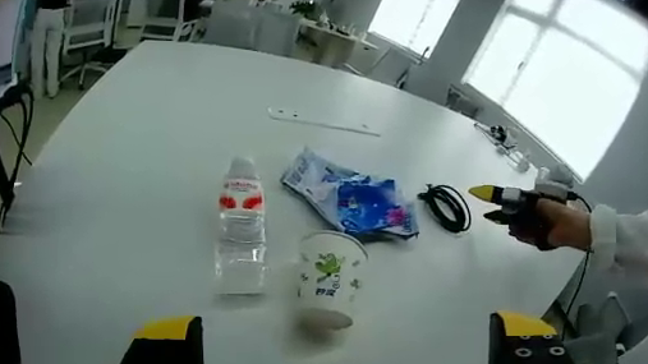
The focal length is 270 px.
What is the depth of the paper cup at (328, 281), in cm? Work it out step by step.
True size ~ 5.9 cm
Opposite edges: (296, 277), (360, 285)
Size in pixels = sqrt((360 - 296)**2 + (285 - 277)**2) = 64 px
Distance from the camera = focal length * true size / size in pixels = 270 * 5.9 / 64 = 24.9 cm
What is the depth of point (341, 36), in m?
2.997
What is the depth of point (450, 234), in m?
0.466
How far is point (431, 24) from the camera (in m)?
3.029
